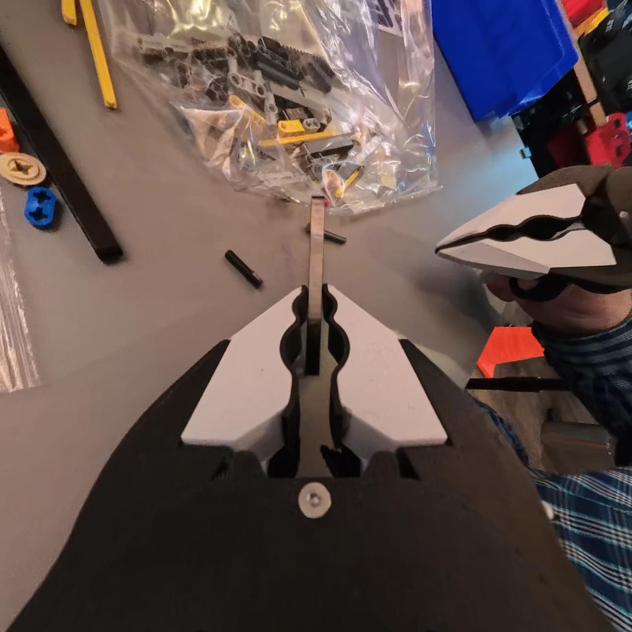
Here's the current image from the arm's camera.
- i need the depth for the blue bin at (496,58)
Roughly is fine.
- 34 centimetres
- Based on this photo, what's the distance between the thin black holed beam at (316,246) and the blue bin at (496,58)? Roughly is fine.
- 43 centimetres
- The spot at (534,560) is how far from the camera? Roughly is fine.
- 5 centimetres
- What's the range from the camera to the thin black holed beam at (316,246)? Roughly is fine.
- 15 centimetres
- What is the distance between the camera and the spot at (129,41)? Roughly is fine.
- 13 centimetres
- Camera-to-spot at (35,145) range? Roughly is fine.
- 10 centimetres
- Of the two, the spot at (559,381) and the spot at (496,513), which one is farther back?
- The spot at (559,381)
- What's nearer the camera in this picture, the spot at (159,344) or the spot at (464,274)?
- The spot at (159,344)
